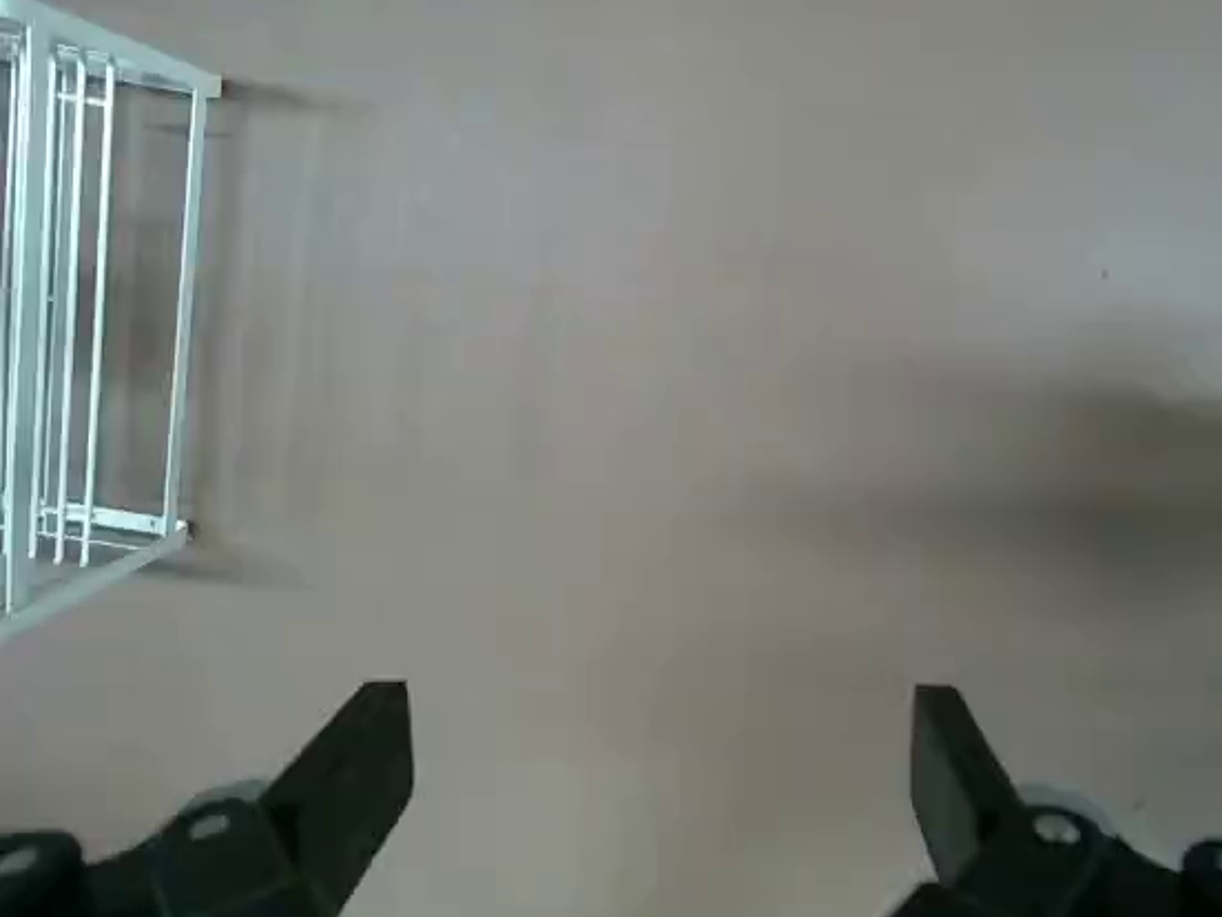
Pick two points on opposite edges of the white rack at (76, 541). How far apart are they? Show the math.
True size ≈ 31.8 cm
Opposite edges: (110, 32), (110, 583)
Size in pixels = 583 - 32 = 551 px
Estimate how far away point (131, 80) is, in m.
0.545
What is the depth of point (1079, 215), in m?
0.573
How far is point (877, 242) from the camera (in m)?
0.574
